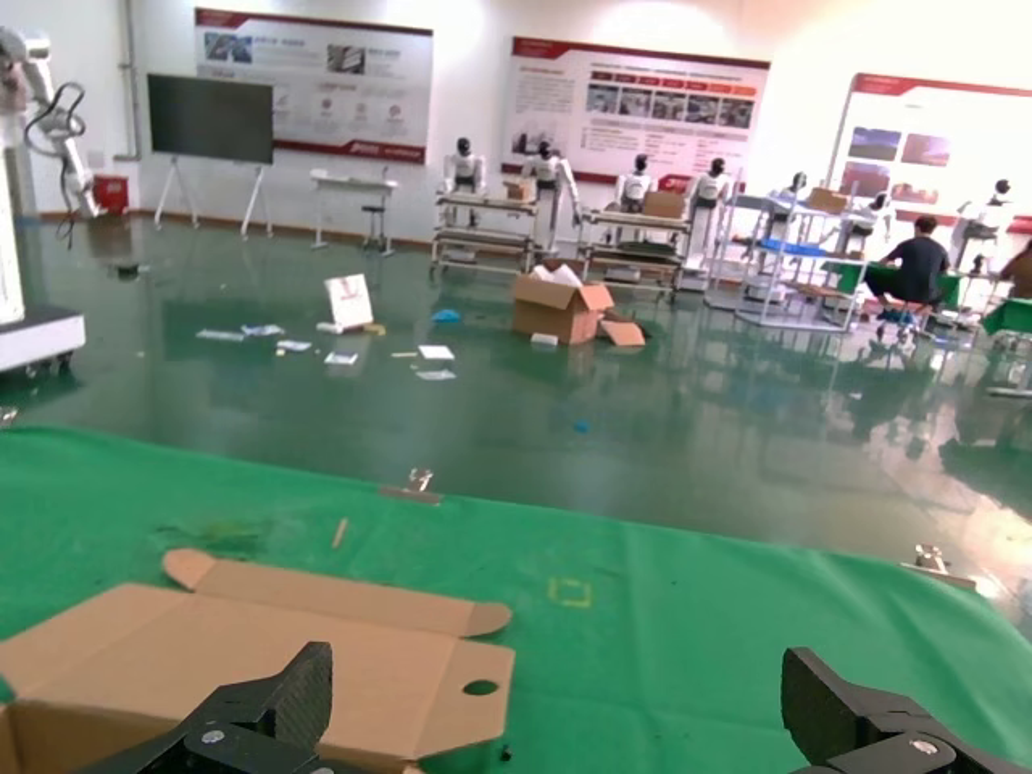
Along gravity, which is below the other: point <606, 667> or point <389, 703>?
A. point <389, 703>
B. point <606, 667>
B. point <606, 667>
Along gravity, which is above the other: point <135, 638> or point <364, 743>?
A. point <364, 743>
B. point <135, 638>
A. point <364, 743>
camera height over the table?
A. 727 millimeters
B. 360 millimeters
B. 360 millimeters
